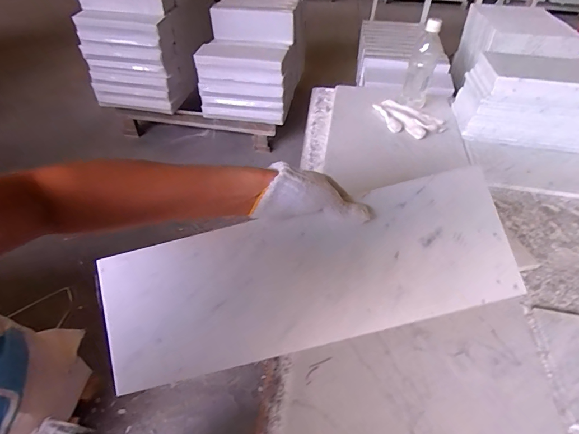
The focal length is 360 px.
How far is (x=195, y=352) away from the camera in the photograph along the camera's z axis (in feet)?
1.273

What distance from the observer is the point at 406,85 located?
0.892 metres

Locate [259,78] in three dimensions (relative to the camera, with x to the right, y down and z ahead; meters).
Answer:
(-0.166, -0.769, 1.973)

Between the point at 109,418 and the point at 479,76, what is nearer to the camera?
the point at 479,76

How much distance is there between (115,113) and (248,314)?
2422 mm

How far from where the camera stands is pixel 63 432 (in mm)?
523

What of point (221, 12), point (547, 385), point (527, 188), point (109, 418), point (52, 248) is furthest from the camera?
point (221, 12)

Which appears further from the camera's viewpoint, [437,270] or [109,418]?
[109,418]

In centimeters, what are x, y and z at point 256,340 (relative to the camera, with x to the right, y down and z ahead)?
(-3.6, 13.4, 38.6)

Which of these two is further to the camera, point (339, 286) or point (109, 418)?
point (109, 418)

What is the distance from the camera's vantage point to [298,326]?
38.8 centimetres

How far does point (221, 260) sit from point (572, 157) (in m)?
0.826

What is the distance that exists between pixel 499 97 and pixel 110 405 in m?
1.378

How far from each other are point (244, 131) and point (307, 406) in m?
1.981

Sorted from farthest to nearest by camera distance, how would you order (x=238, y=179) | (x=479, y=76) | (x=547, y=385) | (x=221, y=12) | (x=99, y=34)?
1. (x=221, y=12)
2. (x=99, y=34)
3. (x=479, y=76)
4. (x=547, y=385)
5. (x=238, y=179)

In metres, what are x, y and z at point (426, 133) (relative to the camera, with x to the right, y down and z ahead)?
(0.317, -0.192, 0.826)

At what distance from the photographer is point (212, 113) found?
7.010 feet

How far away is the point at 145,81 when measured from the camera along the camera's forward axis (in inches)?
85.24

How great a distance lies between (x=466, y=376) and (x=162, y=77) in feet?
7.283

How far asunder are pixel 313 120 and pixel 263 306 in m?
0.614

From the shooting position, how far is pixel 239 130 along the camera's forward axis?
86.35 inches

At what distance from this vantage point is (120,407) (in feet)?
3.704

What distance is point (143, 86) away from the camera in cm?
216.5
